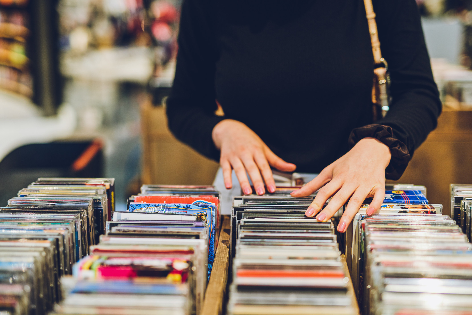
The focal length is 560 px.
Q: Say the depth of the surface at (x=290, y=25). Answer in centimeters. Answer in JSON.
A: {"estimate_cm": 114.3}
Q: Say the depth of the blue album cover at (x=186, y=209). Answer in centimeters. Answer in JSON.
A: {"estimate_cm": 88.7}
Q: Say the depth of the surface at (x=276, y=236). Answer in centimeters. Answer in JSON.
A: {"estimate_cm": 77.7}
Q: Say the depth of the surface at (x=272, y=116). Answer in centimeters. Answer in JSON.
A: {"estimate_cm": 118.2}
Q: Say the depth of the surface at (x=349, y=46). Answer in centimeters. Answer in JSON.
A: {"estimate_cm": 112.2}
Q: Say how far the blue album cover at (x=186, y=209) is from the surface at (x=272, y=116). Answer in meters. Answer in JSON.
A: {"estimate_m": 0.375}
